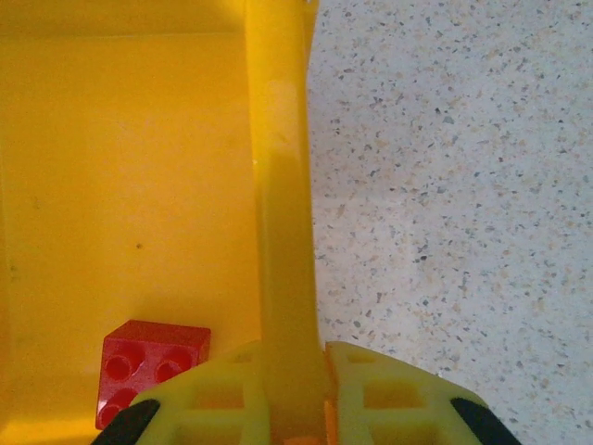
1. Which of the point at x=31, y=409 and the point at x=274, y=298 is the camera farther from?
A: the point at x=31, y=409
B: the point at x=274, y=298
A
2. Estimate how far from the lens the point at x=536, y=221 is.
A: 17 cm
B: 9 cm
A
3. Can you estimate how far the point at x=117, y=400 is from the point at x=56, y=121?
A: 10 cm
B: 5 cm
A
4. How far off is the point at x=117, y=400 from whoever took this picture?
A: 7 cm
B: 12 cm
B
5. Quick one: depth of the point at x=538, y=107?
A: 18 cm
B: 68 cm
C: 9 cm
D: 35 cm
A
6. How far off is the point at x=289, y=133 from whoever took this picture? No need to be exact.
6 cm
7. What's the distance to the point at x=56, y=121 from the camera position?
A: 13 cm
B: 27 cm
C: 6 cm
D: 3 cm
A
